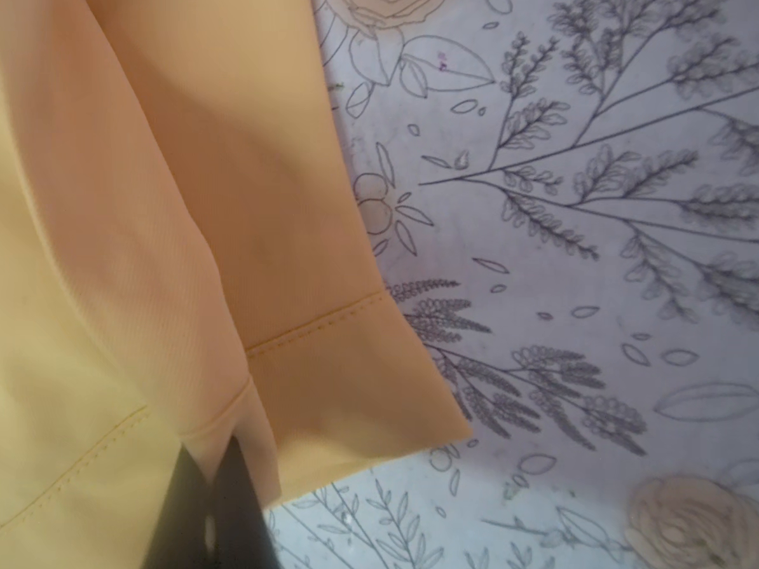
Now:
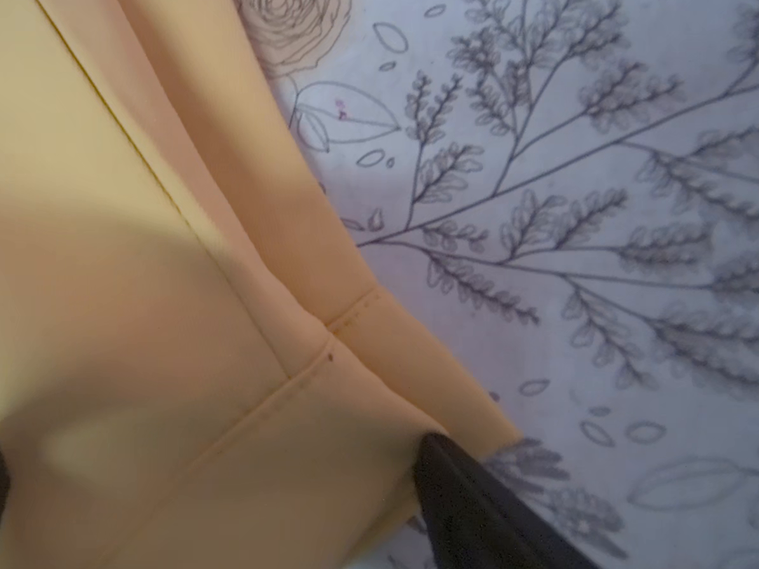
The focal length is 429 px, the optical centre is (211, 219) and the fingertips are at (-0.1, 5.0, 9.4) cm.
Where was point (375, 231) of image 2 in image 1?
[460, 169]
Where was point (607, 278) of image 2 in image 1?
[667, 226]
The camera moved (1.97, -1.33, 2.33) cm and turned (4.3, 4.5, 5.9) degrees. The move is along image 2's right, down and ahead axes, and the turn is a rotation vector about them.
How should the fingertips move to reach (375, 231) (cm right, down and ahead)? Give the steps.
In image 1: (460, 169)
Lens distortion: small, but non-square pixels can throw off triangulation
Depth by eye ~ 10.6 cm
Right of the camera = (x - centre x) * depth / focal length = (375 - 211) * 10.6 / 429 = 4.1 cm
Down from the camera = (y - centre y) * depth / focal length = (231 - 219) * 10.6 / 429 = 0.3 cm
From the fingertips = (right, down, depth) - fingertips = (4.1, 0.3, 10.6) - (-0.1, 5.0, 9.4) = (4.2, -4.7, 1.2) cm
Would closing now pinch that exact spot? no
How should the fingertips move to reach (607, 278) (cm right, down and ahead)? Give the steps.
In image 1: (667, 226)
Lens distortion: small
Corrected for the turn = (667, 226) rotated by (-4.3, -4.5, -5.9) degrees = (601, 215)
Shift in y = 215 - 278 = -63 px
Pixels from centre = 215 - 219 = -4 px
Depth = (focal length * move down - pixels from centre * move ahead) / shift = (429 * (-1.33) - (-4) * 2.33) / (-63) = (-570.57 - (-9.32)) / (-63) = -561.25 / (-63) = 8.9 cm
Right of the camera = (x - centre x) * depth / focal length = (607 - 211) * 8.9 / 429 = 8.2 cm
Down from the camera = (y - centre y) * depth / focal length = (278 - 219) * 8.9 / 429 = 1.2 cm
From the fingertips = (right, down, depth) - fingertips = (8.2, 1.2, 8.9) - (-0.1, 5.0, 9.4) = (8.3, -3.8, -0.5) cm
Would closing now pinch that exact spot? no
